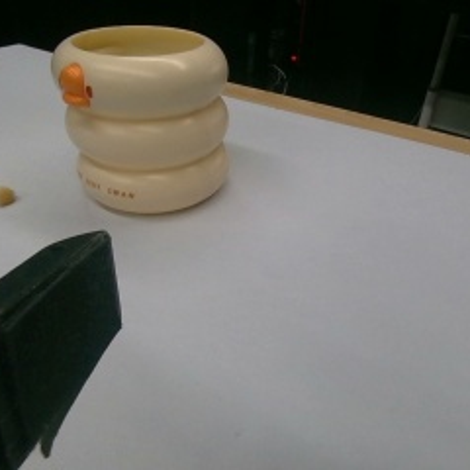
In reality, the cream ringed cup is 95 mm wide.
